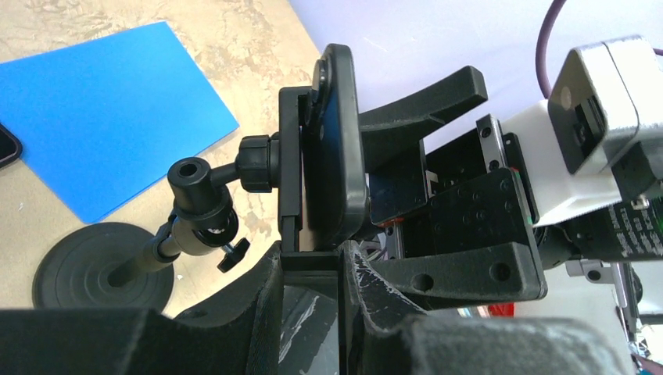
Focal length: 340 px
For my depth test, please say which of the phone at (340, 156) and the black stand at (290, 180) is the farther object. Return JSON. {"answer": "black stand"}
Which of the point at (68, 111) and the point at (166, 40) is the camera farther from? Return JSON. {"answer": "point at (166, 40)"}
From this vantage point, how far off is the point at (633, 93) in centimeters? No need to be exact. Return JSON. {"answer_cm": 12}
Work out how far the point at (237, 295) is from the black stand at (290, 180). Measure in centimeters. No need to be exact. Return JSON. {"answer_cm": 7}
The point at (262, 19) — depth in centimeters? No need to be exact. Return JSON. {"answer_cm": 61}
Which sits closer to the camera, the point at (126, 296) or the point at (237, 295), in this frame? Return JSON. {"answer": "point at (237, 295)"}
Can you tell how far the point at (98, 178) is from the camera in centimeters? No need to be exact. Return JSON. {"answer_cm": 34}
